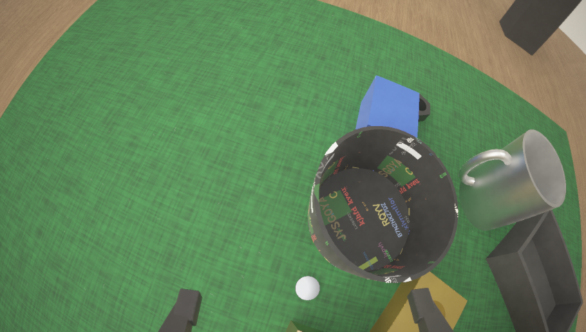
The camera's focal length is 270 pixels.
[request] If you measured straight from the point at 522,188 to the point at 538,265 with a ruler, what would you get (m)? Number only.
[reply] 0.194
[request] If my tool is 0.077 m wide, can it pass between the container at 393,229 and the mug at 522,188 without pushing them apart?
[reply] No.
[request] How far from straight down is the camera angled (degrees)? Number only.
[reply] 24
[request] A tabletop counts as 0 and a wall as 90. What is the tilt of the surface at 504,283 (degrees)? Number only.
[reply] 90
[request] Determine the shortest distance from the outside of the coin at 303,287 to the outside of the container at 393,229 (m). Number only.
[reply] 0.020
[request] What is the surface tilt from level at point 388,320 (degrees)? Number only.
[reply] 90
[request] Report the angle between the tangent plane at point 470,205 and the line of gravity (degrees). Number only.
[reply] 1
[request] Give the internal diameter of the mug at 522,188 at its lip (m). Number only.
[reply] 0.078
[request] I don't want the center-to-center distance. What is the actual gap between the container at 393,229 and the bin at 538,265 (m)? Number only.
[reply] 0.111
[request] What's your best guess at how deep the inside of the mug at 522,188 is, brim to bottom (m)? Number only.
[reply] 0.103
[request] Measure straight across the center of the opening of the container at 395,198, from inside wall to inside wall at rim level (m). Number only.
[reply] 0.121
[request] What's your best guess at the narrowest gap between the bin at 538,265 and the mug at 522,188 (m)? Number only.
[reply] 0.020
